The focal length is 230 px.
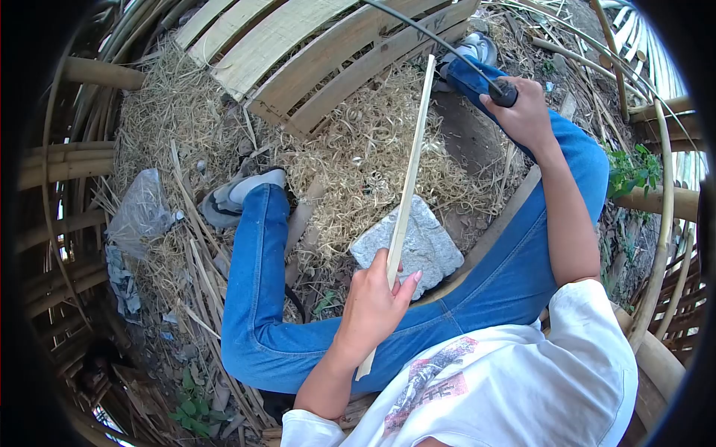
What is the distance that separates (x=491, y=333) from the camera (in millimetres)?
309

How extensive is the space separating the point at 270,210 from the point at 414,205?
31.6 centimetres

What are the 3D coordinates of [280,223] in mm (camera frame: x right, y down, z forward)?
(-190, -16, 496)

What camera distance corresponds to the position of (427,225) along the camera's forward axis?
48.5 centimetres

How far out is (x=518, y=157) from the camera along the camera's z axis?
1.719 ft

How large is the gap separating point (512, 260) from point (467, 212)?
0.255 m

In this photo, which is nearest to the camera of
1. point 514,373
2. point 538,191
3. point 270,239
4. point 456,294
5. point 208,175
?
point 514,373

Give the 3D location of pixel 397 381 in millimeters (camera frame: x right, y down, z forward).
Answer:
(51, 230, 292)

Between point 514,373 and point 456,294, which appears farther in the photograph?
point 456,294

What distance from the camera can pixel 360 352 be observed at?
25.3cm

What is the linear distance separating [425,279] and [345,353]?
0.974 feet

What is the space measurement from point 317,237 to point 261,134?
354 mm

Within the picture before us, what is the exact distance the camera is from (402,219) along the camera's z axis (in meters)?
0.287

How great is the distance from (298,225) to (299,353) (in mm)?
319

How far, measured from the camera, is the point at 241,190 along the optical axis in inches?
20.19

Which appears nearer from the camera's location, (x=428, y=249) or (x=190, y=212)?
(x=428, y=249)

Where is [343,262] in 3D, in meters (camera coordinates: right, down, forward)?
(-0.054, 0.084, 0.599)

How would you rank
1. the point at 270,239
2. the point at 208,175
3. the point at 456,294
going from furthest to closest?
1. the point at 208,175
2. the point at 270,239
3. the point at 456,294

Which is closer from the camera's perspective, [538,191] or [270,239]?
[538,191]

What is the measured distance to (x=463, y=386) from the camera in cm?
19.8

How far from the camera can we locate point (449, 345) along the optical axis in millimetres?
296

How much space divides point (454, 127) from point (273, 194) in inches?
19.29

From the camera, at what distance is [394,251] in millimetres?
289
